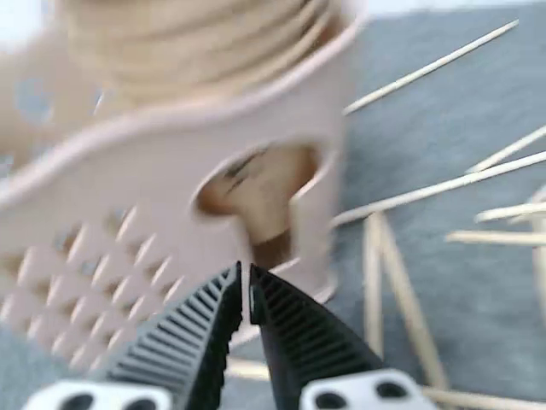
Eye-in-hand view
Query: Can you tell me which is farther away, the point at (190, 332) or the basket at (129, 223)?
A. the point at (190, 332) B. the basket at (129, 223)
Result: B
Query: How far is it from the basket at (129, 223) over to the point at (380, 256)?
A. 35.2 centimetres B. 16.8 centimetres
Result: B
Query: Which is closer to the camera if you compare the point at (519, 278) and the point at (151, 371)?
A. the point at (151, 371) B. the point at (519, 278)
Result: A
Query: how much behind the point at (213, 349) is the point at (380, 256)
A. 9.3 centimetres B. 15.3 centimetres
Result: B
